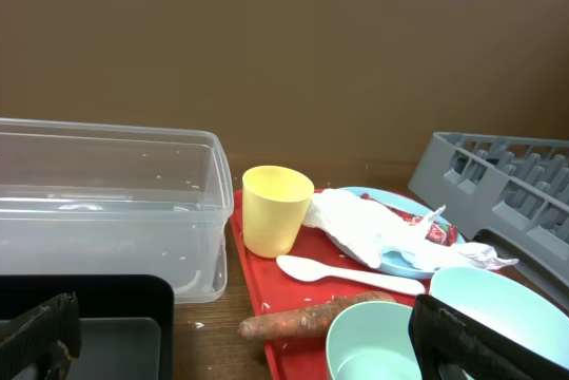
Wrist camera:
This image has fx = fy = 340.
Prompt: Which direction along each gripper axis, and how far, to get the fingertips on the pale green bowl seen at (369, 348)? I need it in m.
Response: right by 0.102 metres, down by 0.167 metres, forward by 0.124 metres

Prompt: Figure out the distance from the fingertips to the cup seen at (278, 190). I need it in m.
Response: approximately 0.305 metres

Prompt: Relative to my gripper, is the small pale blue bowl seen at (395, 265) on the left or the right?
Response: right

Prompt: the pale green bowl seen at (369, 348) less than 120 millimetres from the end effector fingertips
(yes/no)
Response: no

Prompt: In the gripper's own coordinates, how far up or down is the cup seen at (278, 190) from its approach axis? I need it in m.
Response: down by 0.101 metres

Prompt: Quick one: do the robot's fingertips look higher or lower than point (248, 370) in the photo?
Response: higher

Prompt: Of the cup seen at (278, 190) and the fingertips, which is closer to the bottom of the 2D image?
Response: the fingertips

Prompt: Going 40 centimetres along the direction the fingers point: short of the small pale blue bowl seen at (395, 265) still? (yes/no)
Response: no

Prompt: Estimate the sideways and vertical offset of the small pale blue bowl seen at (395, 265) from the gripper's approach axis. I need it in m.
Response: right by 0.172 metres, down by 0.177 metres

